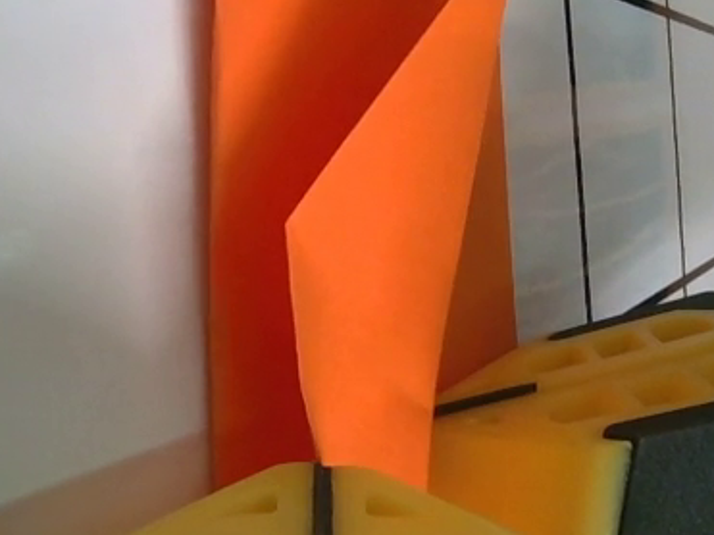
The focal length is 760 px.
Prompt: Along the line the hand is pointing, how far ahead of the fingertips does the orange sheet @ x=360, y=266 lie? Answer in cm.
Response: The orange sheet @ x=360, y=266 is 1.9 centimeters ahead.

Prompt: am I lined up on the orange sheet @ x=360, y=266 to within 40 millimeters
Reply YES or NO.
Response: YES.

